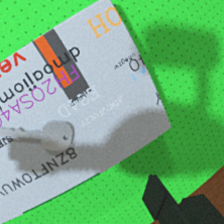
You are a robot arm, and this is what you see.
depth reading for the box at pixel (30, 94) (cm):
15.0
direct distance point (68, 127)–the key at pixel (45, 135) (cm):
1.6
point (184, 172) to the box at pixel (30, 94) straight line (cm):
20.4
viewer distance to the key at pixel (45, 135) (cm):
15.9
